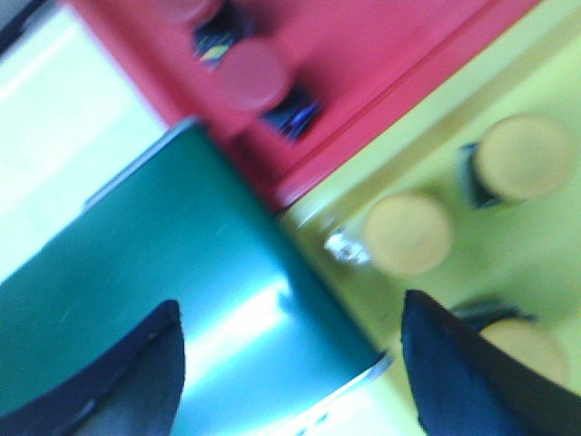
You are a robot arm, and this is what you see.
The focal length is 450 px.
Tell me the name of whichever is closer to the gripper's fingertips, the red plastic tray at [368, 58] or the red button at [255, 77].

red button

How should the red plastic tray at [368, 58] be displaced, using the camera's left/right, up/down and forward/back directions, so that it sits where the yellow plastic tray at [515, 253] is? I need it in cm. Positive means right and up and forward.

[+8.0, -12.0, -2.4]

